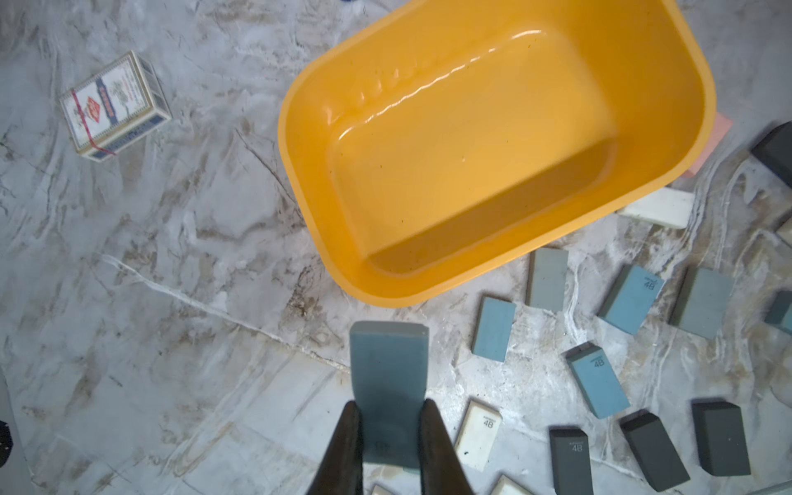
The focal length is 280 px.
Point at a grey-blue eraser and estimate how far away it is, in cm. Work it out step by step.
Location: (702, 300)
Edge pixels: (691, 332), (713, 271)
Apparent span = √((713 − 691)² + (332 − 271)²) = 65 px
Real span ≈ 4.4 cm
Distance from the camera = focal length × real span ÷ apparent span = 280 × 4.4 ÷ 65 = 19.0 cm
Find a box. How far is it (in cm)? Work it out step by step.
Location: (122, 109)
Edge pixels: (71, 135), (157, 80)
Apparent span = √((157 − 71)² + (135 − 80)²) = 102 px
Real span ≈ 9.0 cm
Distance from the camera = focal length × real span ÷ apparent span = 280 × 9.0 ÷ 102 = 24.7 cm
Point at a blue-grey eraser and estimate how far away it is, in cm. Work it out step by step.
Location: (636, 287)
Edge pixels: (615, 326), (646, 270)
Apparent span = √((646 − 615)² + (326 − 270)²) = 64 px
Real span ≈ 4.4 cm
Distance from the camera = focal length × real span ÷ apparent span = 280 × 4.4 ÷ 64 = 19.2 cm
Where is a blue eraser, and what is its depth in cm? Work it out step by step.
Location: (595, 377)
Edge pixels: (580, 390), (614, 373)
Apparent span = √((614 − 580)² + (390 − 373)²) = 38 px
Real span ≈ 2.7 cm
Distance from the camera = focal length × real span ÷ apparent span = 280 × 2.7 ÷ 38 = 19.9 cm
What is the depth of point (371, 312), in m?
0.235
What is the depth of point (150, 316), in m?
0.259
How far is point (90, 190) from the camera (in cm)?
27.0
